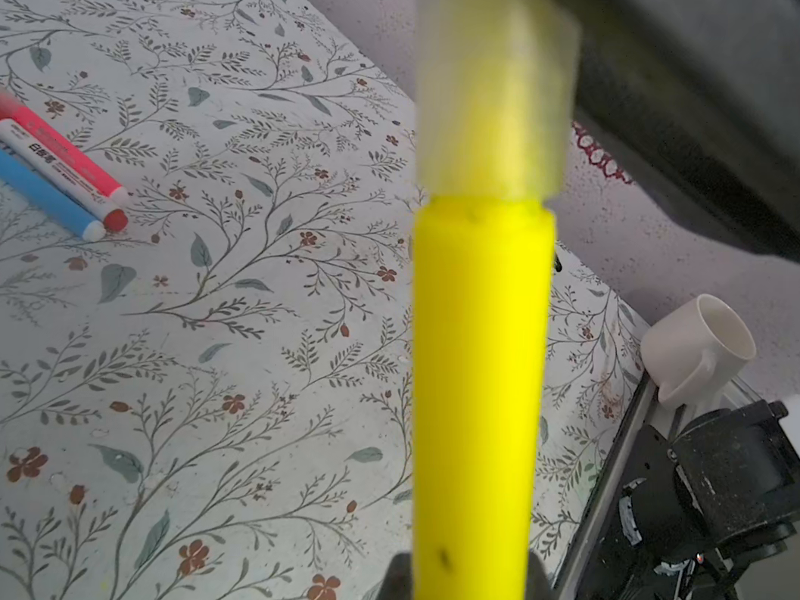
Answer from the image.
If the robot shifts sideways to the camera's left, does it go away from or toward the white cup? Away from
Is it false that the white cup sits left of the photo's centre? Yes
